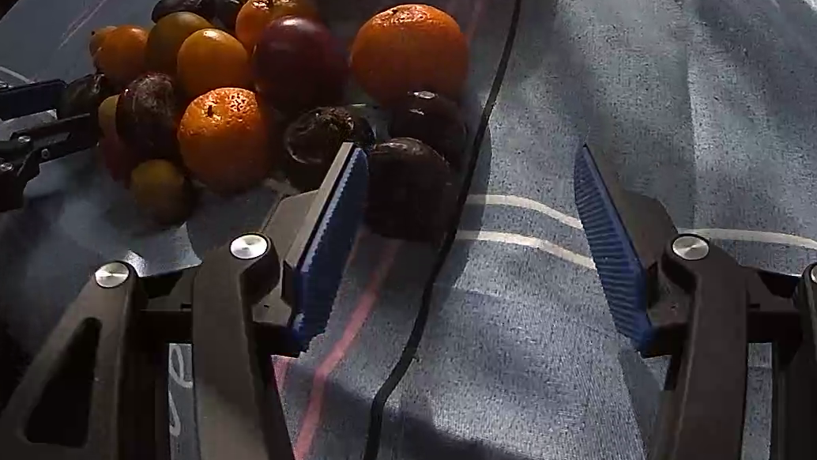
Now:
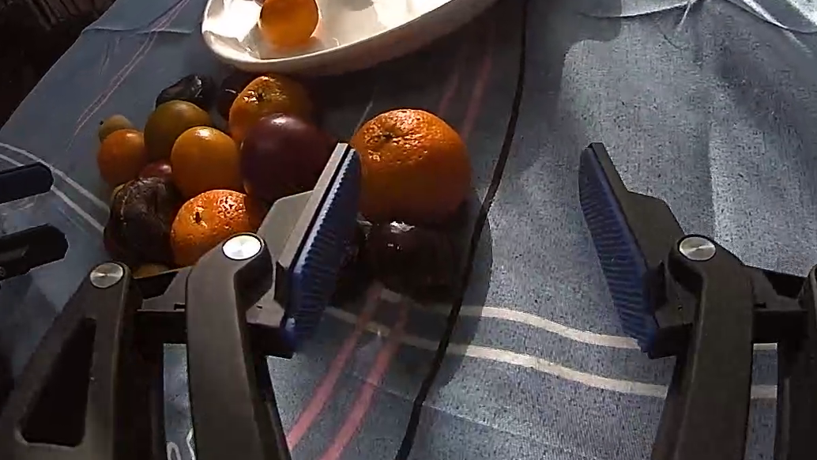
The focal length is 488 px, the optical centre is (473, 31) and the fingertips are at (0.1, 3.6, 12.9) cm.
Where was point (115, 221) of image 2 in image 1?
[121, 117]
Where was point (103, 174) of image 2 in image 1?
[103, 76]
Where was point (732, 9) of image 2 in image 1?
out of view
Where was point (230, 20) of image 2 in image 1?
out of view
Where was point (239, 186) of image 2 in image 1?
[251, 85]
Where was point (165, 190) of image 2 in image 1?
[172, 89]
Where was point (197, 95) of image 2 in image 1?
[198, 5]
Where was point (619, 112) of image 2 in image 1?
[611, 34]
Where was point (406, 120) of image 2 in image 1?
[410, 13]
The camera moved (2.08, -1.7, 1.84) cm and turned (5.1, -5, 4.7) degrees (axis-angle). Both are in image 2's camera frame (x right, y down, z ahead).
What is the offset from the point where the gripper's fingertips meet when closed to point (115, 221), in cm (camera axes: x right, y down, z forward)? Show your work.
Same point in image 1: (121, 117)
Lens distortion: too large to triangulate
Depth by eye ≈ 15.1 cm
Right of the camera ≈ -14.9 cm
Down from the camera ≈ 8.0 cm
From the fingertips = (right, down, depth) - fingertips = (-14.9, 8.0, 15.1) - (0.1, 3.6, 12.9) = (-15.0, 4.4, 2.2) cm
Between the fingers? no
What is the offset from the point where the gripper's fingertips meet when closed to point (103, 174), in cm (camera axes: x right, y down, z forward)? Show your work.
Same point in image 1: (103, 76)
Lens distortion: too large to triangulate
Depth by eye ≈ 20.8 cm
Right of the camera ≈ -21.0 cm
Down from the camera ≈ 8.1 cm
From the fingertips = (right, down, depth) - fingertips = (-21.0, 8.1, 20.8) - (0.1, 3.6, 12.9) = (-21.1, 4.5, 7.9) cm
Between the fingers? no
